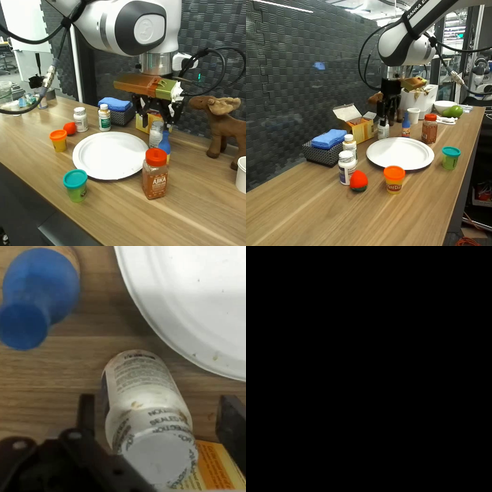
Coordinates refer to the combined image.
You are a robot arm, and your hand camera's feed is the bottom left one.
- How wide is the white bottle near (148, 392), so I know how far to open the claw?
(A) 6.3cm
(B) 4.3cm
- (B) 4.3cm
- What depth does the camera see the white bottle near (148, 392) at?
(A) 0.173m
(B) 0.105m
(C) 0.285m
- (A) 0.173m
